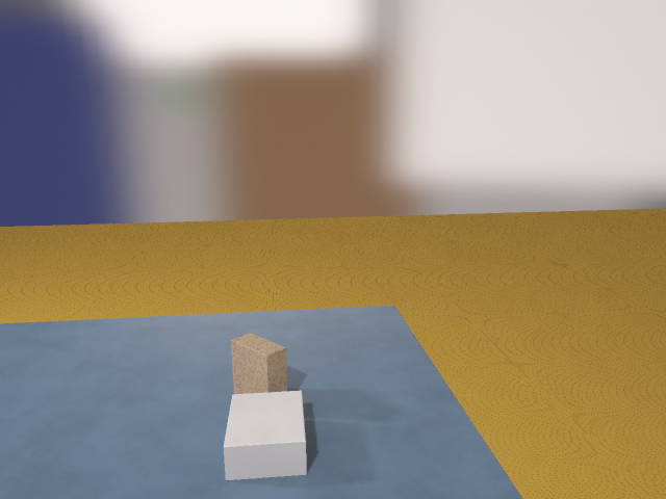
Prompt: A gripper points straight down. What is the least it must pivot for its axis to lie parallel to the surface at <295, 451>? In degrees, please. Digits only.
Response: 0

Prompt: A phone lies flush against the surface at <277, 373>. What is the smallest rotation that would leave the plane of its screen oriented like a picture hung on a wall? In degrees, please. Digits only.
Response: 0

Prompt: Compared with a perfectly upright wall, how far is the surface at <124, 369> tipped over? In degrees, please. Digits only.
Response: 90

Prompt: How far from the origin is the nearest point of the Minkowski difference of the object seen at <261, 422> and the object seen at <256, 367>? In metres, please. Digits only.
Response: 0.012

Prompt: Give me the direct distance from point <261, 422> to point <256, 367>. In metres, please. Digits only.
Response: 0.085

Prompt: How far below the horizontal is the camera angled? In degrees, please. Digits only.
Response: 14

